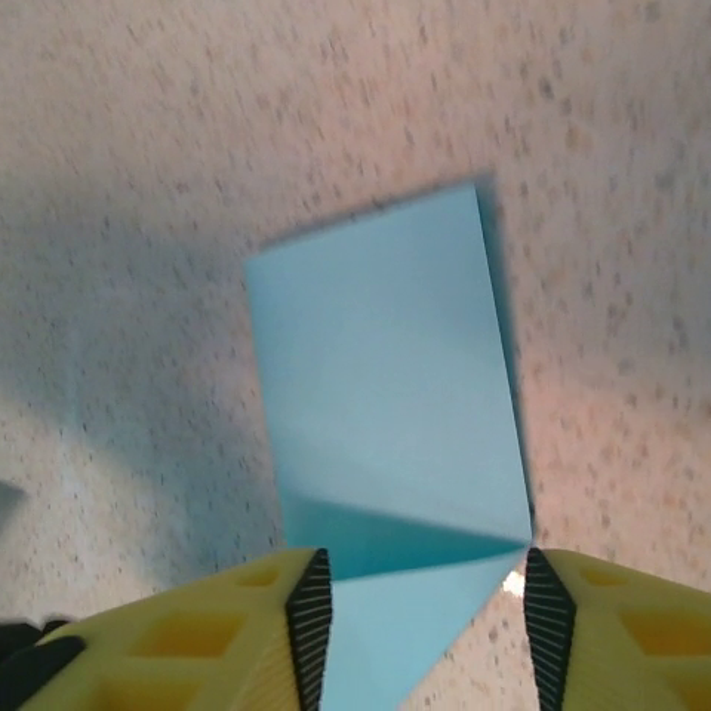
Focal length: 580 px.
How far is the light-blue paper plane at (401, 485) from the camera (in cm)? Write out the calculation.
Real size ≈ 14.1 cm
Endpoints: (357, 220), (431, 665)
Apparent size = √((431 − 357)² + (665 − 220)²) = 451 px
Depth = focal length × real size ÷ apparent size = 580 × 14.1 ÷ 451 = 18.1 cm
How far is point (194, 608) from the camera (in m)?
0.070
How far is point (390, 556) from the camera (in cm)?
18.4
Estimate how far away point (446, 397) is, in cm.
16.9
